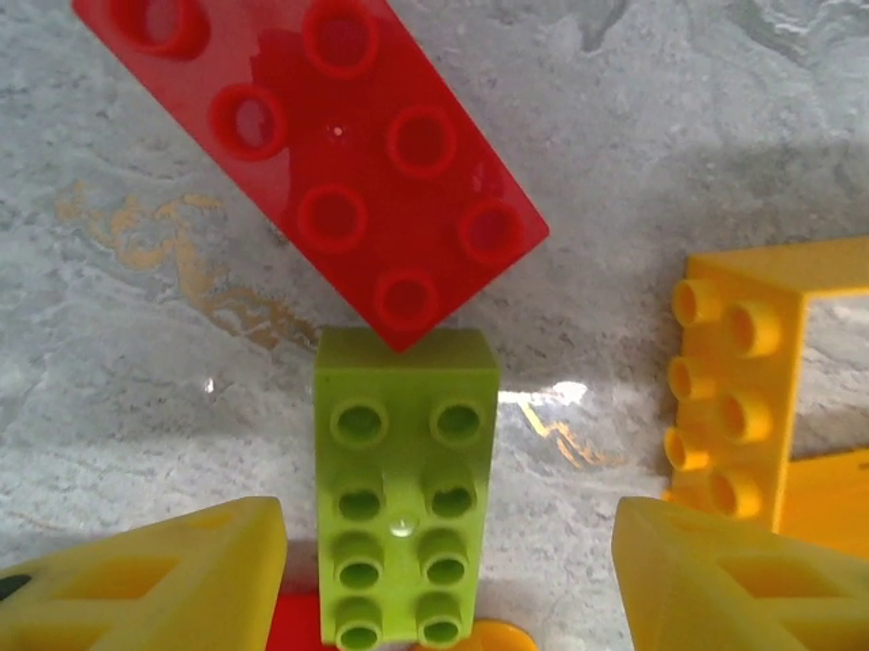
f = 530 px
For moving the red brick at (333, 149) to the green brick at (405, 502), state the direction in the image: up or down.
down

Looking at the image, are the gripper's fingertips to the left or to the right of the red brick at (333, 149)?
right

